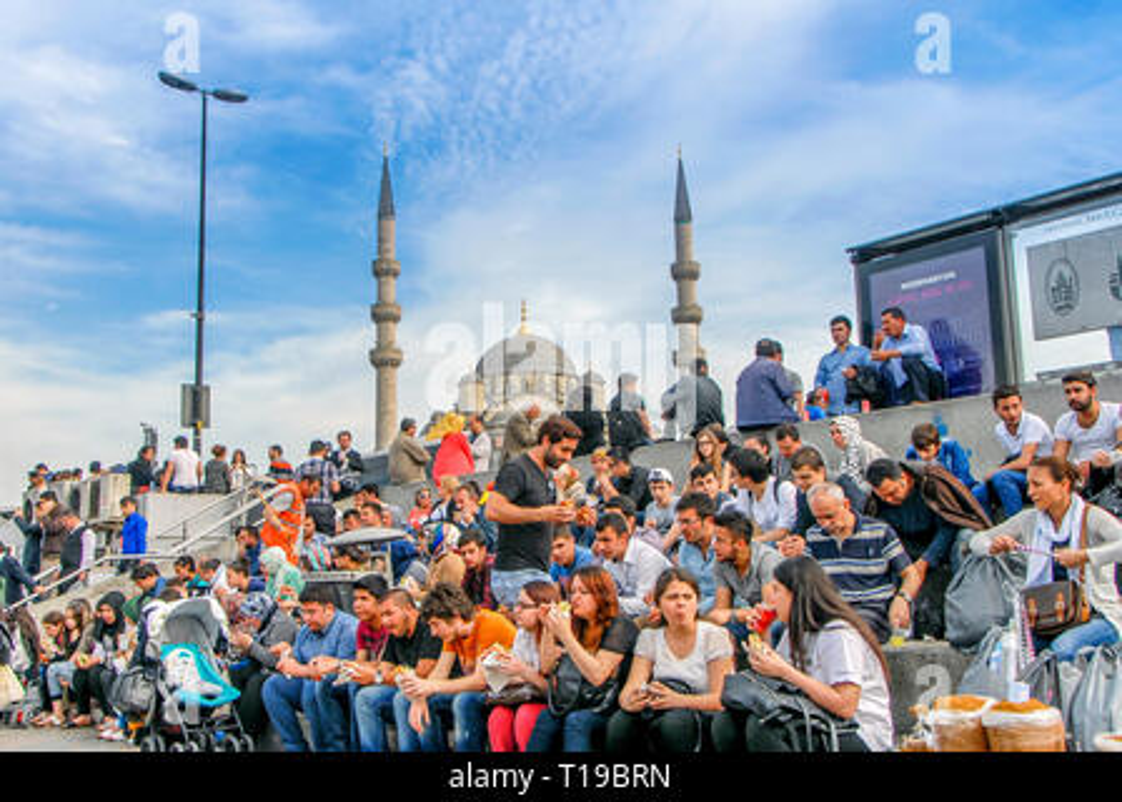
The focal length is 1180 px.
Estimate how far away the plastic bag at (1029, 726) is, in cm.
412.1
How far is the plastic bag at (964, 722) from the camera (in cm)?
425.4
